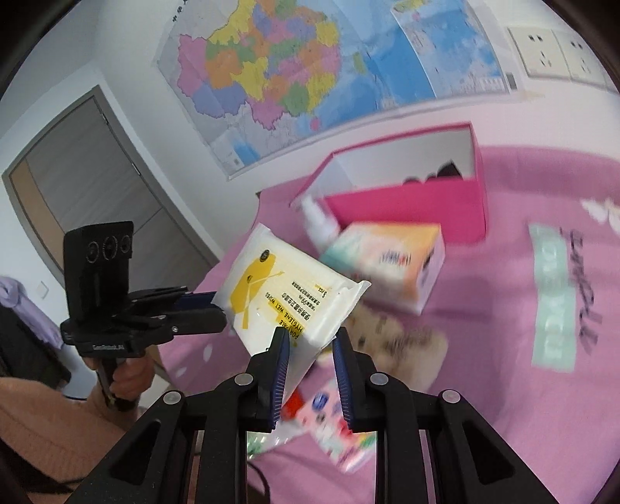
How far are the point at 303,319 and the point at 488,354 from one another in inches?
6.45

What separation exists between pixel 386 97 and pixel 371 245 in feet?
0.988

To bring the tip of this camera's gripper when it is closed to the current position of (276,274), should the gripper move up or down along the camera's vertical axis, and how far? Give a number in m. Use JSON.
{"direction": "up", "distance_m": 0.036}

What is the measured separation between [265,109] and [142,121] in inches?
40.15

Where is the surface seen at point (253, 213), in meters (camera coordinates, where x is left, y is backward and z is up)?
(0.236, -0.931, 0.241)

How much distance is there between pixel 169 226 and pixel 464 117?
1.544 m

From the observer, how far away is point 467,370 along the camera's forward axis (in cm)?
15.5

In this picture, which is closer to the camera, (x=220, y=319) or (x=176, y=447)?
(x=176, y=447)

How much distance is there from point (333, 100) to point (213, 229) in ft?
3.880

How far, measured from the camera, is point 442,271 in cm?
24.1

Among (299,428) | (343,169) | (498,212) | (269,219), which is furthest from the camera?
(269,219)

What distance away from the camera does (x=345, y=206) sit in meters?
0.305

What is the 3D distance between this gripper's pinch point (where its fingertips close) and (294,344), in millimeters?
15

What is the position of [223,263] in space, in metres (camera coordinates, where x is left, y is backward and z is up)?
(0.223, -0.577, 0.024)

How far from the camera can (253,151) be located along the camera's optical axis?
641mm

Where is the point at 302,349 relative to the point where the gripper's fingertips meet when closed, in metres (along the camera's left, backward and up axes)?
(0.006, 0.015, -0.001)

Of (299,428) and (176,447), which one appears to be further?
(299,428)

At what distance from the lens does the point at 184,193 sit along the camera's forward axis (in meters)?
1.245

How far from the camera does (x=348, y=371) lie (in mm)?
78

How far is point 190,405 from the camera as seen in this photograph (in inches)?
2.40

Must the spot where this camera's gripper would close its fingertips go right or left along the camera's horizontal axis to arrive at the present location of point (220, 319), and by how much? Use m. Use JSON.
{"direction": "left", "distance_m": 0.071}

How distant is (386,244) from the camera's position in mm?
236

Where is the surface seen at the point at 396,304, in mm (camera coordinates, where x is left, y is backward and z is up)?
(-87, -232, -32)

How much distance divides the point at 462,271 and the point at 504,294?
5.8 cm

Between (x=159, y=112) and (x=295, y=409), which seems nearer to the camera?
(x=295, y=409)

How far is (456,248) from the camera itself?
251mm

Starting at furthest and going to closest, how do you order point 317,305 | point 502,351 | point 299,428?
point 299,428 → point 502,351 → point 317,305
